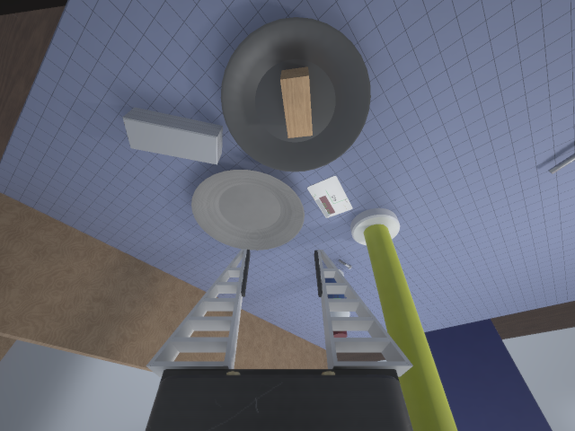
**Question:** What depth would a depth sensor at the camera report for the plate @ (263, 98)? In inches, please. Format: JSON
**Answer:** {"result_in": 12.6}

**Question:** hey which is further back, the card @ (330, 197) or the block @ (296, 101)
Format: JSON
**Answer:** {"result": "card"}

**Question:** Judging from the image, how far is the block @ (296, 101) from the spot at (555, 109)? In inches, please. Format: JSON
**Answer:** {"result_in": 13.5}

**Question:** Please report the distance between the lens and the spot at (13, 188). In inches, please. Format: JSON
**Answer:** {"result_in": 17.6}

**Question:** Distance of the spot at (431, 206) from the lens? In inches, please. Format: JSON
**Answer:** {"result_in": 17.7}

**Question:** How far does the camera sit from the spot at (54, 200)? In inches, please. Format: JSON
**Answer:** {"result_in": 18.3}

